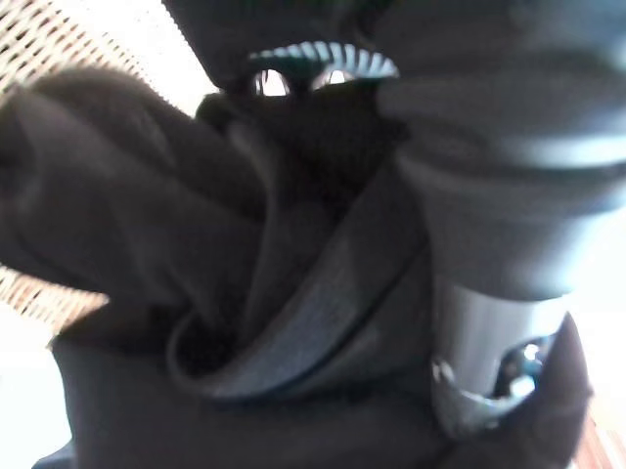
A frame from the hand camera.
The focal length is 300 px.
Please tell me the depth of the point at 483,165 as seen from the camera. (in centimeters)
5.3
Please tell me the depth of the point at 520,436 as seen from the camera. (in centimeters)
7.1
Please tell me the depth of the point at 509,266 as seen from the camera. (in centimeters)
6.6
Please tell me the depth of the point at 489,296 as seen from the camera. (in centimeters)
7.0
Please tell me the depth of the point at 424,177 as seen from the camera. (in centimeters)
6.8
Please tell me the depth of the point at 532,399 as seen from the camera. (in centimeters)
6.5
